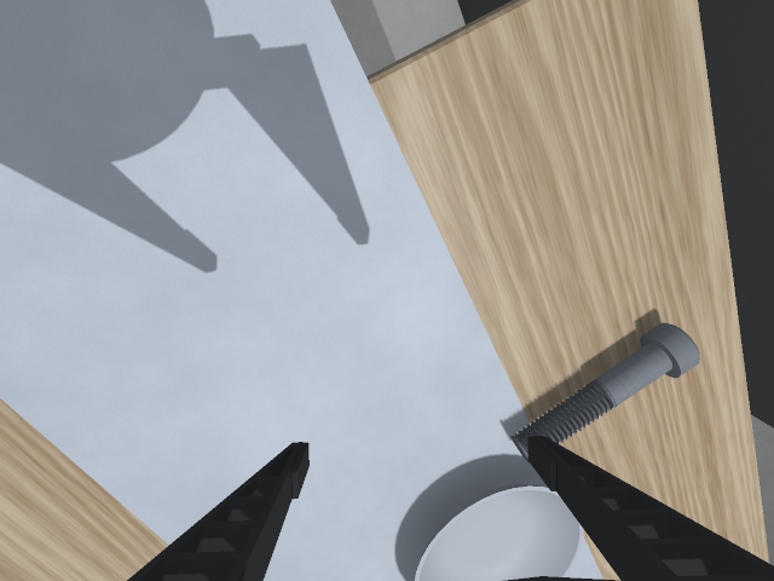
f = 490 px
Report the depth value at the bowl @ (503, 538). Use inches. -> approx. 13.1 inches
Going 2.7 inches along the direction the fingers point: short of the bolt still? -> yes
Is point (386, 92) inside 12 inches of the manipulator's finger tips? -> yes
